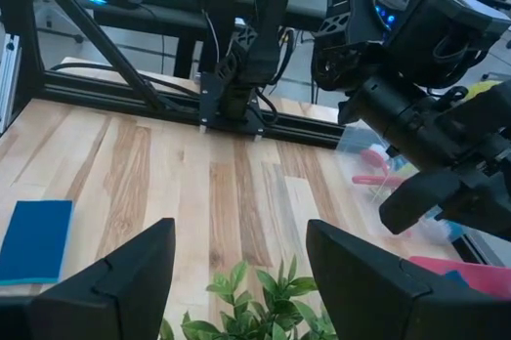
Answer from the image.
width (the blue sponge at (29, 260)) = 3 in.
